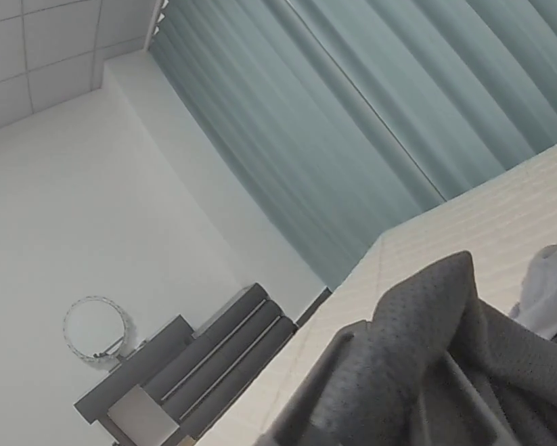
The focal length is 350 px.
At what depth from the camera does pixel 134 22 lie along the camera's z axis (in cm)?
270.8

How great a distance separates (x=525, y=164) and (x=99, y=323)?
9.931 feet

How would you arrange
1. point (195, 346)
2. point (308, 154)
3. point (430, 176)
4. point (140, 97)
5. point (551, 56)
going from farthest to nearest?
point (140, 97) → point (195, 346) → point (308, 154) → point (430, 176) → point (551, 56)

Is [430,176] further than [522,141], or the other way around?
[430,176]

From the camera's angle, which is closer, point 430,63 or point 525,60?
point 525,60

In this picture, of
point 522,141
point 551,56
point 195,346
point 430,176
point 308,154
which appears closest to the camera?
point 551,56

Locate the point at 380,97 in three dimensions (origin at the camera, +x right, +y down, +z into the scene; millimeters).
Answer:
(540, -671, 1756)

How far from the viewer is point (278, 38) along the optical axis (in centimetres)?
200.8

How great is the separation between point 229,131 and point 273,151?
1.680 feet

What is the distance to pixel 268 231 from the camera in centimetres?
317.9

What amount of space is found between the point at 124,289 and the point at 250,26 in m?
2.220

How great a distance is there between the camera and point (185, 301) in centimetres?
301.6

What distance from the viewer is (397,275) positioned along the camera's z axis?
128.8cm

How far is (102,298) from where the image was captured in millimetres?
2796

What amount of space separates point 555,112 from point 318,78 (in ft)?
4.406

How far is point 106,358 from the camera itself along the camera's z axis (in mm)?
2691

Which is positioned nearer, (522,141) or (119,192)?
(522,141)

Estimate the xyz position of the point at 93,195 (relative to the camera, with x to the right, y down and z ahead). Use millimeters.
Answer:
(-1594, -180, 2975)

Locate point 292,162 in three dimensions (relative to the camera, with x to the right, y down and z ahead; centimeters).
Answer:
(9.2, -43.4, 256.6)

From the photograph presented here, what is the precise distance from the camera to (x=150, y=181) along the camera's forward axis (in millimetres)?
3181

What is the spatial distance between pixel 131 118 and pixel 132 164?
1.330 feet

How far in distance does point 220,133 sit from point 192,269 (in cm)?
117.9

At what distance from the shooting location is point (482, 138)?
4.847 feet
